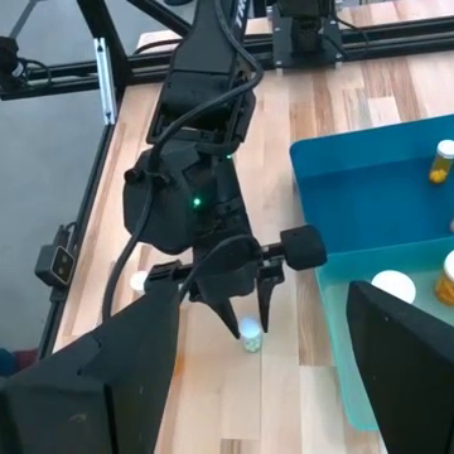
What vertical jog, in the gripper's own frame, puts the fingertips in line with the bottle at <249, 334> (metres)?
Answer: down: 0.207 m
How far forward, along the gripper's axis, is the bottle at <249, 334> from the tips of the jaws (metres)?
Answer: 0.282 m
